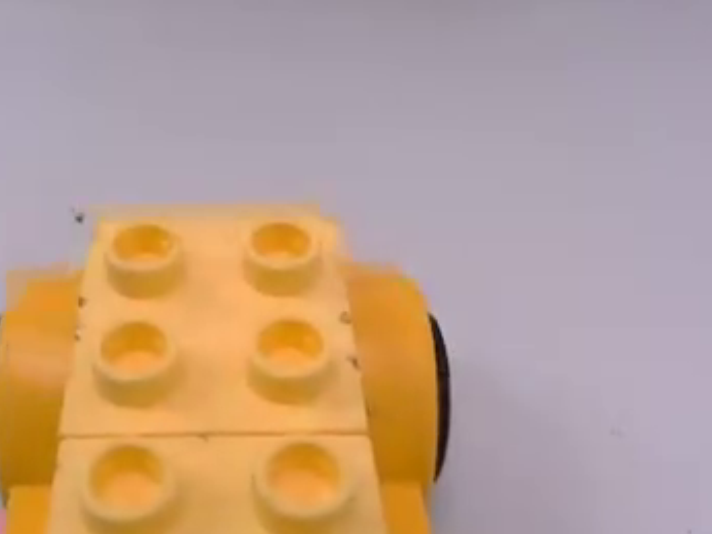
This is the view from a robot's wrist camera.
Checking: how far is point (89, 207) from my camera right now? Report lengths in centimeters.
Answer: 16.5 centimeters
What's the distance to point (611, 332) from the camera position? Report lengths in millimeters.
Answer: 153 millimeters
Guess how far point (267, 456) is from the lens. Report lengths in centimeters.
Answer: 7.7 centimeters
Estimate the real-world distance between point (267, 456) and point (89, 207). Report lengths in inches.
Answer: 4.1 inches
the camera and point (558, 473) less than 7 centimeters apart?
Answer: No
